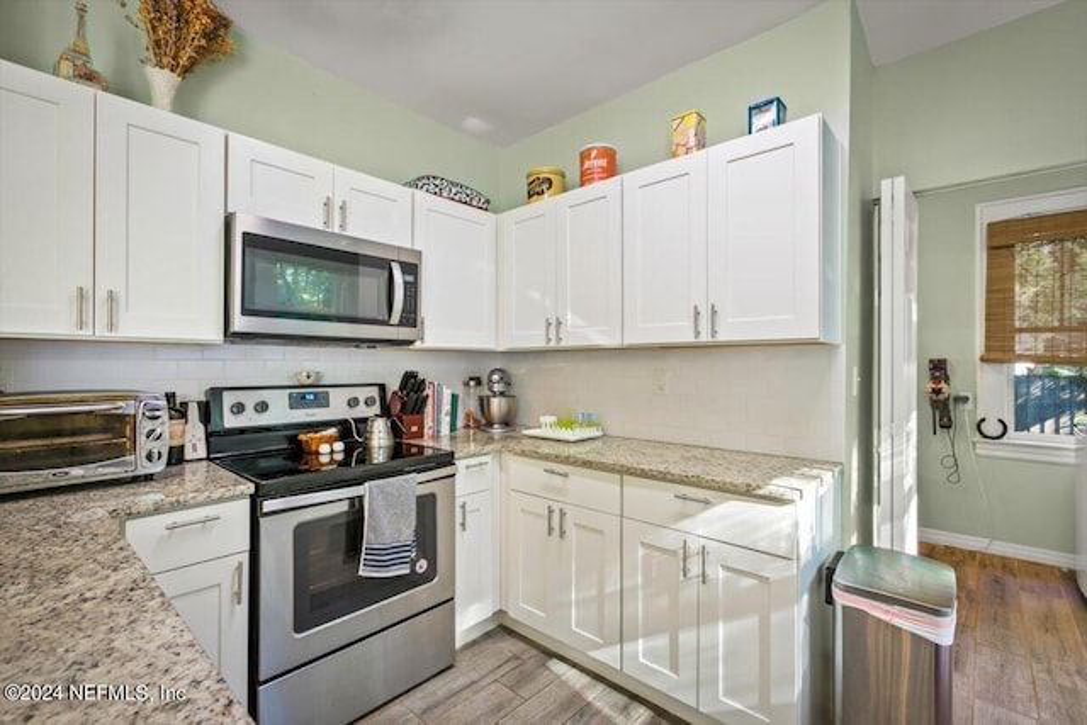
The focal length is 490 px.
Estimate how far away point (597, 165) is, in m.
2.455
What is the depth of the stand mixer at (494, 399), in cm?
293.4
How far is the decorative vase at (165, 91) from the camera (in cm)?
178.4
